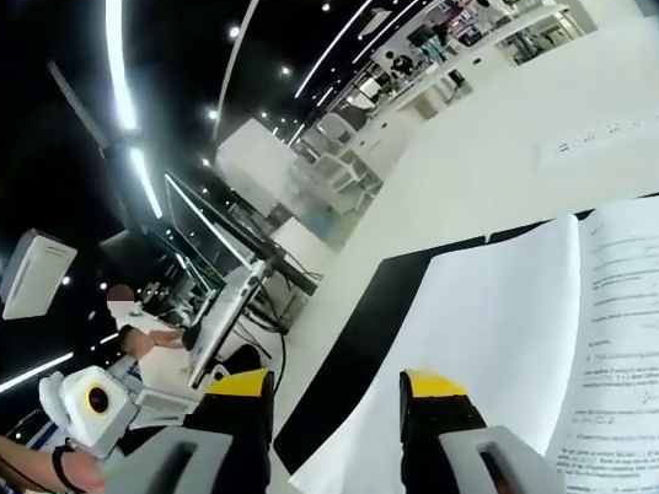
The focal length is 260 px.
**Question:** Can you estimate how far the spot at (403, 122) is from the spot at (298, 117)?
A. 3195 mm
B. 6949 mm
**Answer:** A

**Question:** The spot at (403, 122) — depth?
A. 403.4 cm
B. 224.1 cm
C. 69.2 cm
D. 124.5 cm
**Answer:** B

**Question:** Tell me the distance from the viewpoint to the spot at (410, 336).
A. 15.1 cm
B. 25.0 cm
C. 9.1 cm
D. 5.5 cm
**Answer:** B

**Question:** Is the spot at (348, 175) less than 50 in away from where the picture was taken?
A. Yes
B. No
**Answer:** B

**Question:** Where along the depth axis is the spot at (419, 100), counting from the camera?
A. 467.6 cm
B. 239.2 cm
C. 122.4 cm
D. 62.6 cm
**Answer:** B

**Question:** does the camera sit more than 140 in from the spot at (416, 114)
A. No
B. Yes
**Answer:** A

